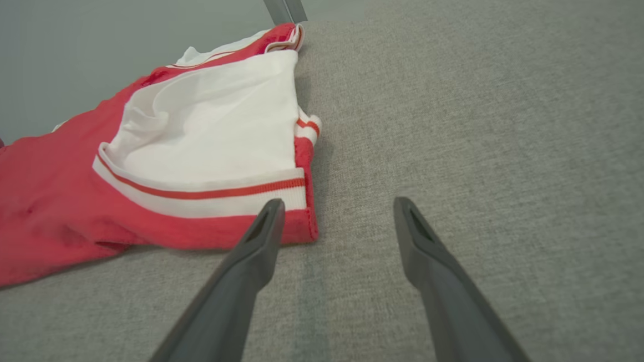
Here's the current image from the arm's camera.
Of point (412, 270) and the garment near (194, 146), the one farther from the camera is the garment near (194, 146).
Point (552, 245) appears at a camera distance of 9.2 cm.
The range from the camera to point (78, 196) is 17.7 cm.
The distance between the lens and point (411, 340) is 8.9 cm.
Of point (224, 203) and point (220, 77), the one farther from the camera is point (220, 77).
From the viewpoint of this photo, point (40, 324) is 14.5 cm away.
